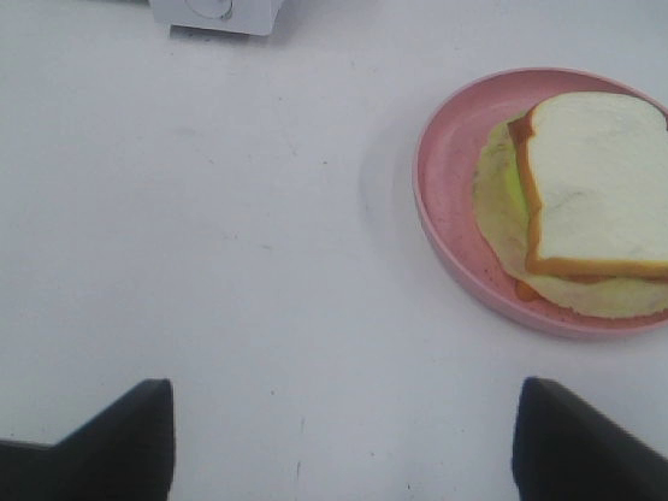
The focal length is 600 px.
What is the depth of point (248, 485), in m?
0.328
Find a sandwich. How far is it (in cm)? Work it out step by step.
Pixel: (591, 217)
Opposite edges: (547, 100), (628, 317)
Size in pixels = sqrt((628 - 547)^2 + (317 - 100)^2) = 232 px
Physical size: about 15.0 cm
Depth = focal length * physical size / size in pixels = 600 * 15.0 / 232 = 38.8 cm
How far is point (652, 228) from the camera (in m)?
0.356
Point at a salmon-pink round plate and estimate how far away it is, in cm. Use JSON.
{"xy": [451, 141], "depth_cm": 43.4}
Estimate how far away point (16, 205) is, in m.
0.406
